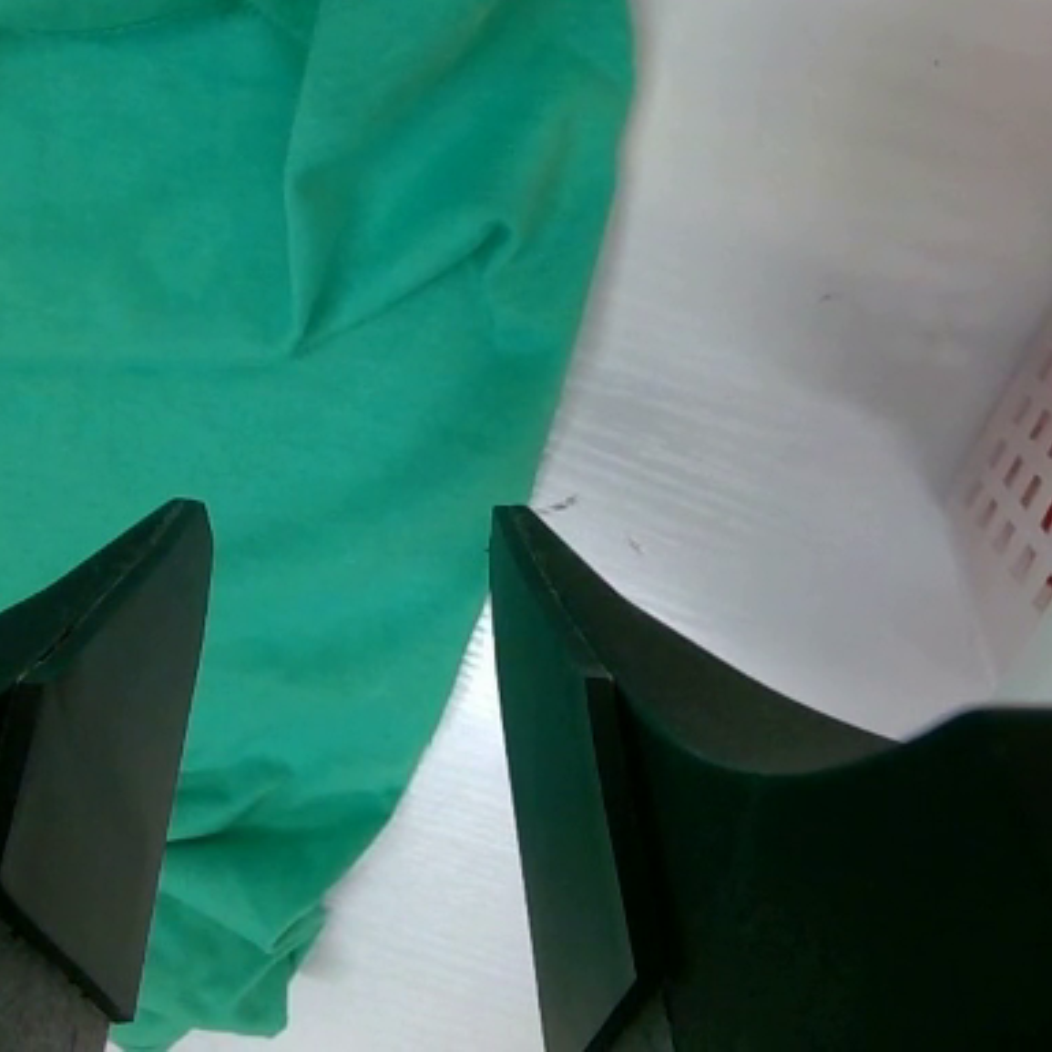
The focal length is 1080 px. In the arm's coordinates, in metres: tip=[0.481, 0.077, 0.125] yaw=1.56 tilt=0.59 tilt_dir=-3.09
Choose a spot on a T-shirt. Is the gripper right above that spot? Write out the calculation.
T-shirt: at (25, 143)
Going straight down, the gripper lands at: (385, 346)
Offset right in the picture ~ -0.081 m
Offset up in the picture ~ 0.045 m
Picture right, in the arm's axes = (cos(yaw), sin(yaw)) = (cos(1.56), sin(1.56)) = (0.011, 1.000)
Picture up, in the arm's axes = (-sin(yaw), cos(yaw)) = (-1.000, 0.011)
Move = offset right * picture right + offset up * picture up = -0.081 * (0.011, 1.000) + 0.045 * (-1.000, 0.011) = (-0.046, -0.081) m
New position = tip + move = (0.481, 0.077) + (-0.046, -0.081) = (0.435, -0.004) m
Length of the move = sqrt((-0.046)**2 + (-0.081)**2) = 0.093 m
Lined up (within 0.02 m)? 0.093 >= 0.02, so no
